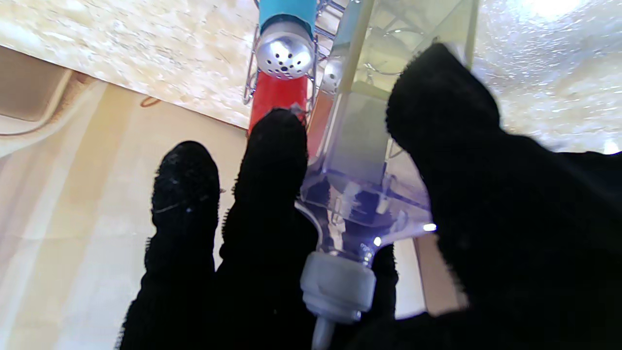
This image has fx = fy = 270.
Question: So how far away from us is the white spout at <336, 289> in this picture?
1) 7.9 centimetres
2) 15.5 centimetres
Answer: 1

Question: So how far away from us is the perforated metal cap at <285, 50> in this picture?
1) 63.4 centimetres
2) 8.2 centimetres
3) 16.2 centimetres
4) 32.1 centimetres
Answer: 3

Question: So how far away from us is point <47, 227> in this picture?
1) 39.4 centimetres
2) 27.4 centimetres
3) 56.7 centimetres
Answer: 2

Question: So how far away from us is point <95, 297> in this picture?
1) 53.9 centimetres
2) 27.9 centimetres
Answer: 2

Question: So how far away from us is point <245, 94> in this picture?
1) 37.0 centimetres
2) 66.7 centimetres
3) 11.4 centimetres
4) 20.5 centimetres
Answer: 1

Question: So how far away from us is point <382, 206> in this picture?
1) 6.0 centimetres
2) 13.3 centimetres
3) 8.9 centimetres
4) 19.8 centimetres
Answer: 3

